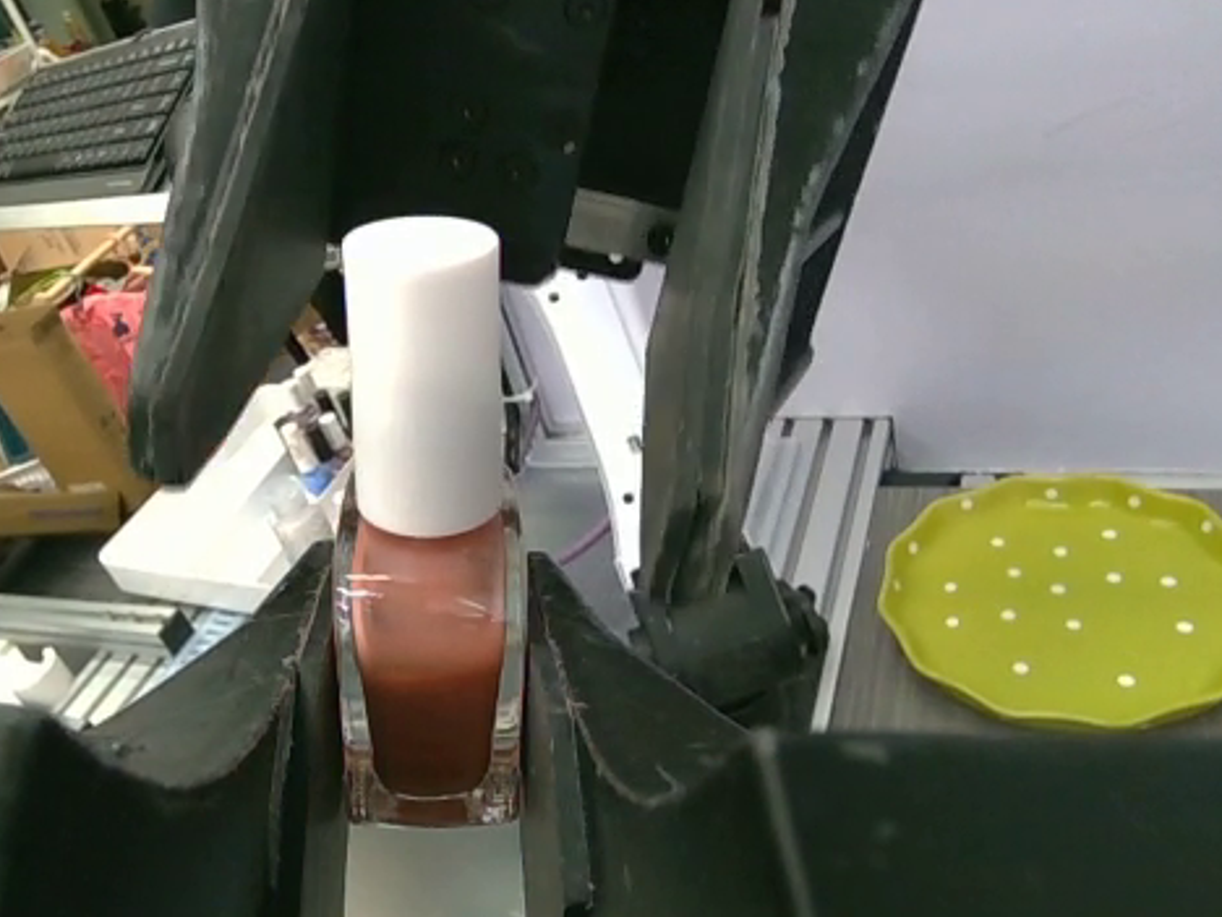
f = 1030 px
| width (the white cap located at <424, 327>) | 15mm. |
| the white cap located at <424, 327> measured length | 33mm. |
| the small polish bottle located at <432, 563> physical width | 20mm. |
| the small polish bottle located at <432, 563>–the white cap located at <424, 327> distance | 25mm. |
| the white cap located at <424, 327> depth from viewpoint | 99mm. |
